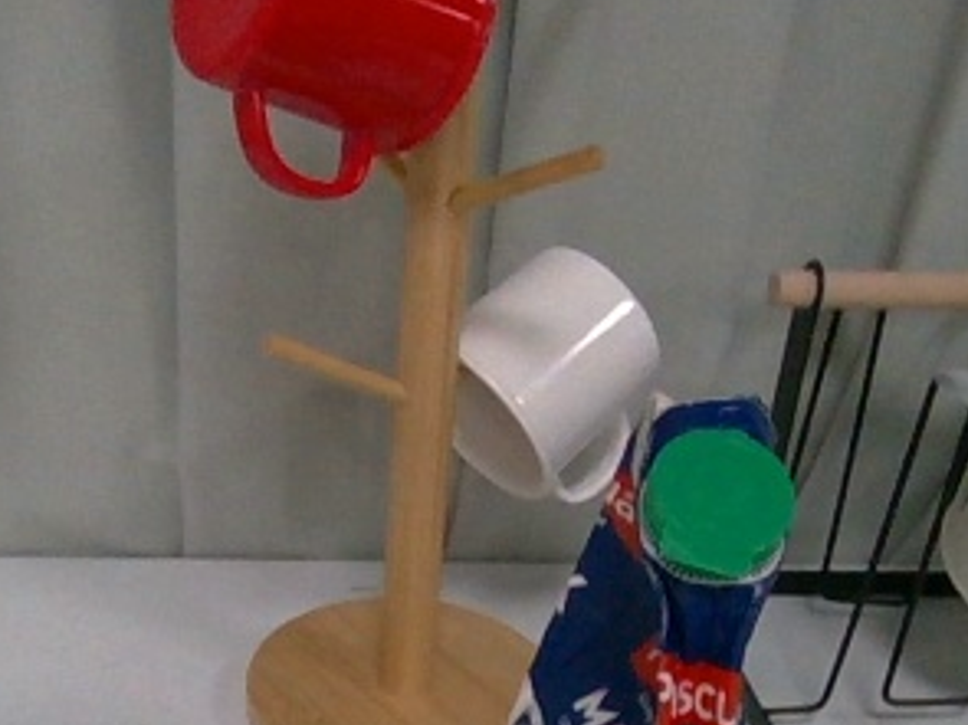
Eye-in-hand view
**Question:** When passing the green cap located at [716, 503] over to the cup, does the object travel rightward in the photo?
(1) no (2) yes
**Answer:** 1

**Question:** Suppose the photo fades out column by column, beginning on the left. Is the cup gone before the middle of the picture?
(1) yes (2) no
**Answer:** 1

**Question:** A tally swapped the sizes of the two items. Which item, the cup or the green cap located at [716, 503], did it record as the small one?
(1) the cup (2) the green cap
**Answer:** 1

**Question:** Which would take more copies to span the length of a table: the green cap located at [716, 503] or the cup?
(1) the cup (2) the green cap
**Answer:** 2

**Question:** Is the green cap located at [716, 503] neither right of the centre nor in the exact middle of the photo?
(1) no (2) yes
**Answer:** 1

